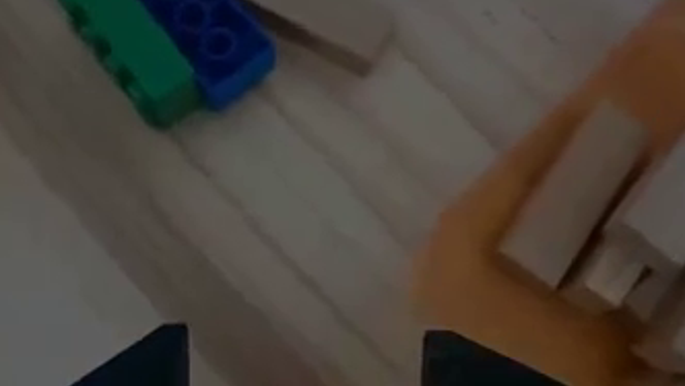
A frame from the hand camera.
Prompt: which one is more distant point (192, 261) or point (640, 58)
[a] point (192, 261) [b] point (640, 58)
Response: b

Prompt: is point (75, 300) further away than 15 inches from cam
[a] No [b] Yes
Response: a

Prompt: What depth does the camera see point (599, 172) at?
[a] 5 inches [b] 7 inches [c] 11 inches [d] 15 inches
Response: c

